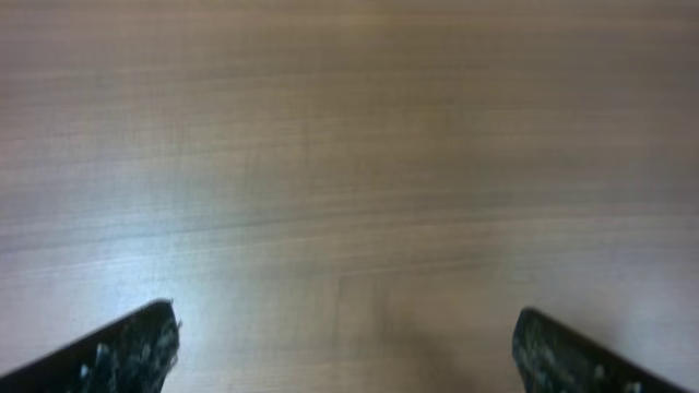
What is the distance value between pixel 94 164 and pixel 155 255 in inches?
3.87

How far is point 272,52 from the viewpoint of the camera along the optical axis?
331 mm

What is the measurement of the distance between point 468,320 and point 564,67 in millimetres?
260

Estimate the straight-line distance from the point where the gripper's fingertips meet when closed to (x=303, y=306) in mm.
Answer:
179

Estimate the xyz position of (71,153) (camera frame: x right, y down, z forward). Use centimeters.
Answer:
(-23.3, -3.7, 29.4)

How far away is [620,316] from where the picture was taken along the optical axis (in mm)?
272

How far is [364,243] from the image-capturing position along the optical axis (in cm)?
28.1

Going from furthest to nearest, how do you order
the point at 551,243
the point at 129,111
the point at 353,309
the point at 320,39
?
the point at 320,39 > the point at 129,111 > the point at 551,243 > the point at 353,309

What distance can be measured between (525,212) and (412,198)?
0.10 metres

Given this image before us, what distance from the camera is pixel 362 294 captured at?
269 millimetres

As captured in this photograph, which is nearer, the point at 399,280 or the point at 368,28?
the point at 399,280

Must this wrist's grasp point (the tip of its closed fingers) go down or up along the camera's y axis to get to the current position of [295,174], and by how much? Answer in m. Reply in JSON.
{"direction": "up", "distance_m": 0.053}

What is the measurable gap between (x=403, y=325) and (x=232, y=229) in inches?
5.95

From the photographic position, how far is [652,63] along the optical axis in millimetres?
345

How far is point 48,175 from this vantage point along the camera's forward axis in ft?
0.94

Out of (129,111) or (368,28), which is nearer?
(129,111)

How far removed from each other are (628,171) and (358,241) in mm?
247

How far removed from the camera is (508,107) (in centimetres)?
32.4

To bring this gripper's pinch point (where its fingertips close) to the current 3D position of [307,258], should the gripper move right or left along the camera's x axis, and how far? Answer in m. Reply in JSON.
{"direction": "left", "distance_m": 0.032}

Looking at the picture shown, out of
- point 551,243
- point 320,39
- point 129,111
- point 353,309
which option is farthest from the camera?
point 320,39

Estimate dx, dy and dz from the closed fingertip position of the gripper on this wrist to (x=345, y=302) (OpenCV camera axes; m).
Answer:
(-0.002, 0.046, 0.171)

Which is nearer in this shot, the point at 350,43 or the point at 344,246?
the point at 344,246

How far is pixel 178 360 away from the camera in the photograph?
0.25 meters

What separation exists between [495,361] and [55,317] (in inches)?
12.72

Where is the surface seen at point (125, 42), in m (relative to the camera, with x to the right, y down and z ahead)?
(-0.211, -0.146, 0.329)

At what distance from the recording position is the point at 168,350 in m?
0.09

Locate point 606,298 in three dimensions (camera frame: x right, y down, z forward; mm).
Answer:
(202, 79, 275)
